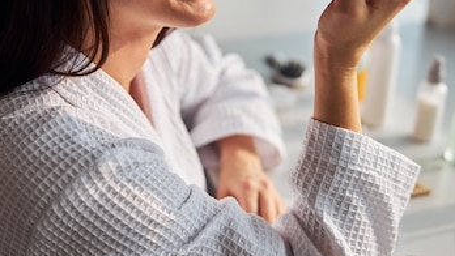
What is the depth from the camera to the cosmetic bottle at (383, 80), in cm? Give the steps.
Opposite edges: (396, 18), (369, 127)
Actual size across the line of sight ~ 17.0 cm
Size in pixels = sqrt((396 - 369)**2 + (127 - 18)**2) = 112 px
Focal length ~ 710 px
Depth = focal length * actual size / size in pixels = 710 * 17.0 / 112 = 107.8 cm
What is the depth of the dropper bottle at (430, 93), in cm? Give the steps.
Opposite edges: (440, 55), (422, 142)
Actual size across the line of sight ~ 13.0 cm
Size in pixels = sqrt((440 - 422)**2 + (142 - 55)**2) = 89 px
Depth = focal length * actual size / size in pixels = 710 * 13.0 / 89 = 103.7 cm
